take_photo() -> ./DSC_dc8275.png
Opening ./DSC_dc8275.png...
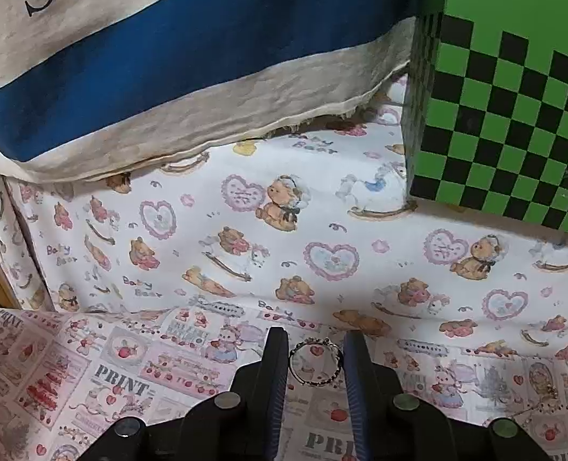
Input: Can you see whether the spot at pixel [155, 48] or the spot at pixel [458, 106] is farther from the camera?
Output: I'd go with the spot at pixel [155, 48].
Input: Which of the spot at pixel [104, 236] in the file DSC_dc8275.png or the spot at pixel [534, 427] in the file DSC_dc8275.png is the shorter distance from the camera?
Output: Should be the spot at pixel [534, 427] in the file DSC_dc8275.png.
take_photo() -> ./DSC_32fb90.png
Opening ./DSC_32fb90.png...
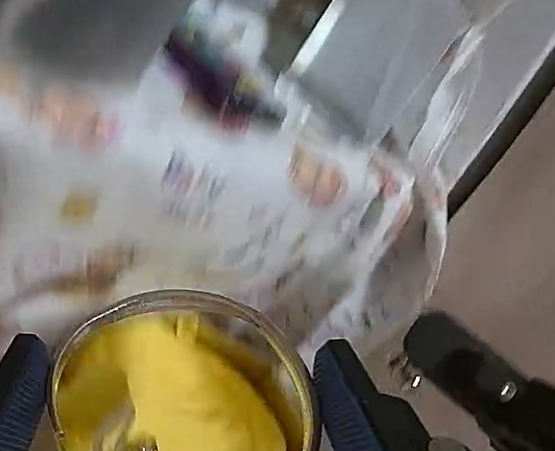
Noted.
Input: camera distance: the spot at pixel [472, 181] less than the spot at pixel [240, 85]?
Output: No
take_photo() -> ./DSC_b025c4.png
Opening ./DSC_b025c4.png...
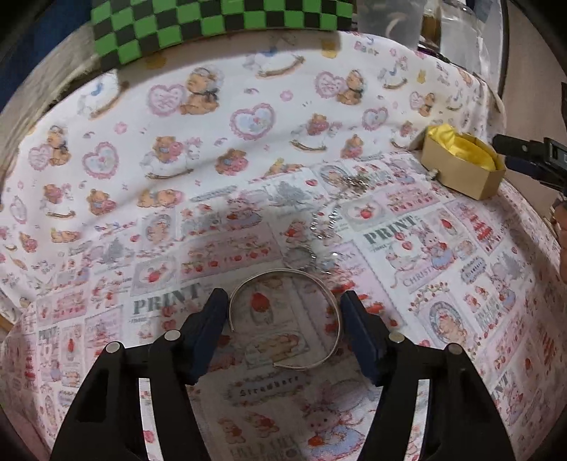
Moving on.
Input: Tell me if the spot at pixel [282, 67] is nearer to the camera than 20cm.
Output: Yes
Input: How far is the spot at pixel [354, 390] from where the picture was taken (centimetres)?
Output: That's 9.1cm.
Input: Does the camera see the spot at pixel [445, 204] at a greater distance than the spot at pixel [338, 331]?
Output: Yes
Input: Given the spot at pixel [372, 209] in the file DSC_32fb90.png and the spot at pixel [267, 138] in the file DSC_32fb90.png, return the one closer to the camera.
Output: The spot at pixel [267, 138] in the file DSC_32fb90.png is in front.
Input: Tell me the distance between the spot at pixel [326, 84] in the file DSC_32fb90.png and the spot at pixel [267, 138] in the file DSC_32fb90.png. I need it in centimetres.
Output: Around 9.3cm.
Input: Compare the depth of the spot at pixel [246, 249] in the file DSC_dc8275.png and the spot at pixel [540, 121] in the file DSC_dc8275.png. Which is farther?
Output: The spot at pixel [246, 249] in the file DSC_dc8275.png is more distant.
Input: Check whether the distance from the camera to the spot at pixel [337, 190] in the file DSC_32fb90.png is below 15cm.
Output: No
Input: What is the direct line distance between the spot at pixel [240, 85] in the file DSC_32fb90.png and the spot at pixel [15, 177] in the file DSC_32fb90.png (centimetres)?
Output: Best guess: 10.9cm.
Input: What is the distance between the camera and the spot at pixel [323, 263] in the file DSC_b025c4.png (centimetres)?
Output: About 14.5cm from the camera.
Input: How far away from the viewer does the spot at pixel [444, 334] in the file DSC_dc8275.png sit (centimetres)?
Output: Estimated at 23.7cm.
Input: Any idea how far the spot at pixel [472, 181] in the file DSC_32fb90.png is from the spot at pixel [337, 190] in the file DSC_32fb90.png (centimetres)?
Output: About 17.0cm, straight-line.
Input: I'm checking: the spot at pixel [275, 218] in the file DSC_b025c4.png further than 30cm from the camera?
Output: No
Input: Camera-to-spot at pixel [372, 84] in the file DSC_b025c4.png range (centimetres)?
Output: Roughly 16.2cm.
